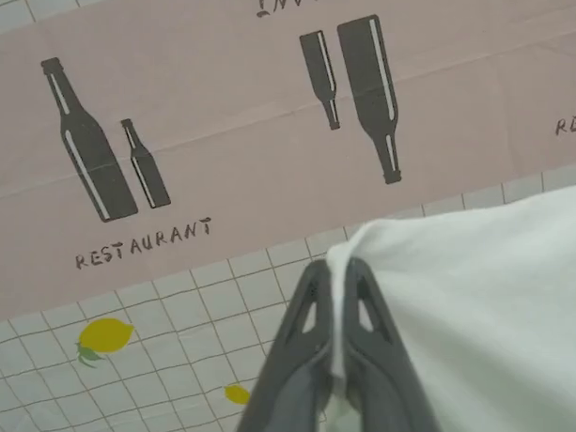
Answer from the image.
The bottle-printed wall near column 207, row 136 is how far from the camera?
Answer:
The estimated depth of the bottle-printed wall near column 207, row 136 from the camera is 51.5 centimetres.
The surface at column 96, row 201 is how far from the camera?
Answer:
The estimated depth of the surface at column 96, row 201 from the camera is 53.7 centimetres.
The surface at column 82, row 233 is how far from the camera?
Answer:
The estimated depth of the surface at column 82, row 233 from the camera is 54.9 centimetres.
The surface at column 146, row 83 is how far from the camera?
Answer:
The estimated depth of the surface at column 146, row 83 from the camera is 49.9 centimetres.
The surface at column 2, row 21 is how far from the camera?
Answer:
The estimated depth of the surface at column 2, row 21 from the camera is 48.4 centimetres.
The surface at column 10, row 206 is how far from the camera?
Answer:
The estimated depth of the surface at column 10, row 206 from the camera is 54.0 centimetres.
